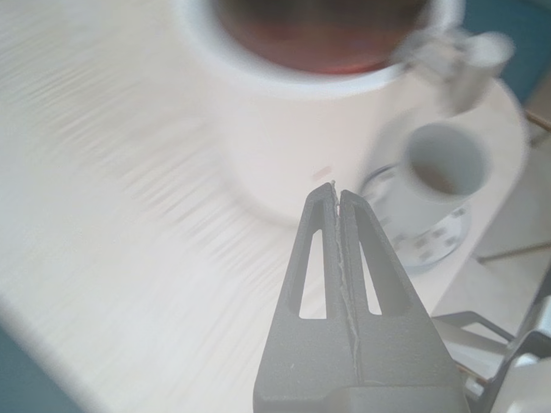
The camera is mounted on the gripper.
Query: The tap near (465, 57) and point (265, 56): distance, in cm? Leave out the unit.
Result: 13.7
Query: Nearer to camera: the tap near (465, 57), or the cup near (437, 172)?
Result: tap
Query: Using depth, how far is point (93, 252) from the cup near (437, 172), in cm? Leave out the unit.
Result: 40.1
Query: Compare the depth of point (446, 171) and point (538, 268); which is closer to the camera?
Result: point (446, 171)
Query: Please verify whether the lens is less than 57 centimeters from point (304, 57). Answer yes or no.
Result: yes
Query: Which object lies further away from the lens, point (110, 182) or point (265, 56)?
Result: point (110, 182)
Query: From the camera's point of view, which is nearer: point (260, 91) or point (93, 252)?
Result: point (260, 91)
